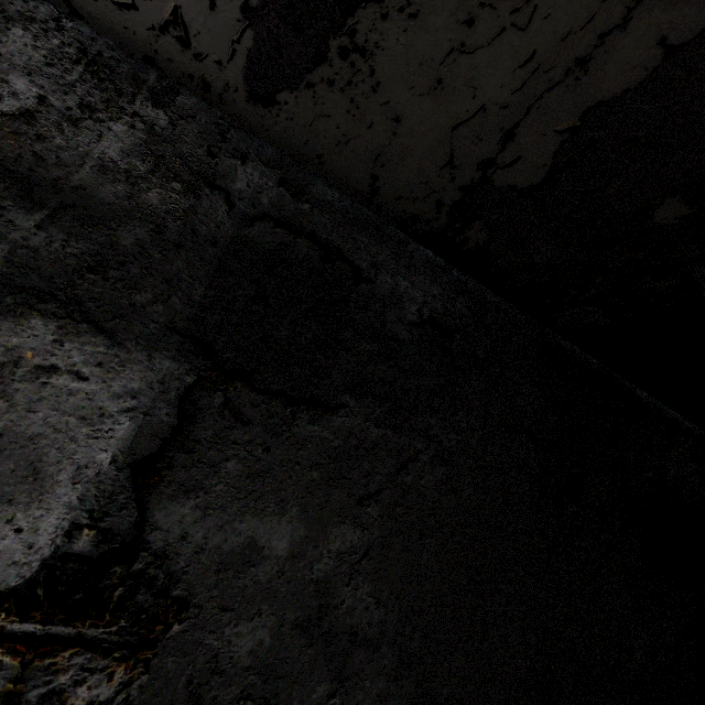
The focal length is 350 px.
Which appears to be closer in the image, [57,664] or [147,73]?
[57,664]

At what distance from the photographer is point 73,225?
188 centimetres

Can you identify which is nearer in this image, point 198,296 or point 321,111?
point 198,296

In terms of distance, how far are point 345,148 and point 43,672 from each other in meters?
3.22

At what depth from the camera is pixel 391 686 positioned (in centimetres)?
208

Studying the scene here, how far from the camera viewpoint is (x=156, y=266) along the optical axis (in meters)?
2.04

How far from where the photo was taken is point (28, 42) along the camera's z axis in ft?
6.57

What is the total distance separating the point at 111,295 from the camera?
188cm

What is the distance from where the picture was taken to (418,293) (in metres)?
3.06

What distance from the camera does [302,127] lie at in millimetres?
2486

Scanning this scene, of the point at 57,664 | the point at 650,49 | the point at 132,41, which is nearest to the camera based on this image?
the point at 57,664

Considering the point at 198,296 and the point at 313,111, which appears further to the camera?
the point at 313,111

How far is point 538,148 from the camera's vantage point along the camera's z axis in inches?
89.0

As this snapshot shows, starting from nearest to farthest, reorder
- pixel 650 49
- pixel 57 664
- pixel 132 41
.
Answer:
pixel 57 664
pixel 650 49
pixel 132 41

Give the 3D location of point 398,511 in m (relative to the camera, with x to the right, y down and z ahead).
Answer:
(0.31, 1.09, 2.40)

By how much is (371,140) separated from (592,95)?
1.30 metres

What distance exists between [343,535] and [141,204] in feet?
7.65

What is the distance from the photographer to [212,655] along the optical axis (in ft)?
5.56

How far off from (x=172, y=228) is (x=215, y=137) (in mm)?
825

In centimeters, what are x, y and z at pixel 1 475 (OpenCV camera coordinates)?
(-149, 52, 150)

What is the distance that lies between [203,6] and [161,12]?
0.94ft

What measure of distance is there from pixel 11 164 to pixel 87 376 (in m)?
1.17

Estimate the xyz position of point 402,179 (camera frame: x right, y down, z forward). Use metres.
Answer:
(0.38, -1.32, 2.68)
